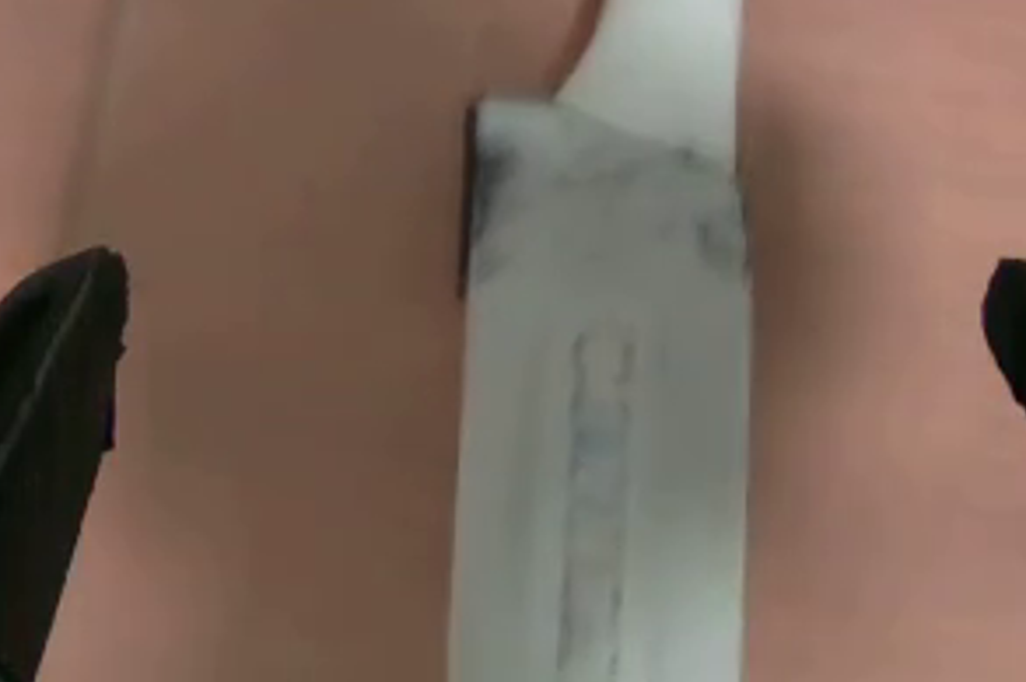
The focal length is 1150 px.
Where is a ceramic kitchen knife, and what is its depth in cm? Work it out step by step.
Pixel: (590, 529)
Endpoints: (463, 301), (750, 309)
Span in the image = √((750 - 463)² + (309 - 301)²) = 287 px
Actual span ≈ 4.3 cm
Depth = focal length · actual span / span in the image = 1150 · 4.3 / 287 = 17.2 cm
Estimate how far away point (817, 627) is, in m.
0.170
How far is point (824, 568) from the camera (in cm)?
17.2
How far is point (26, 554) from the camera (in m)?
0.097
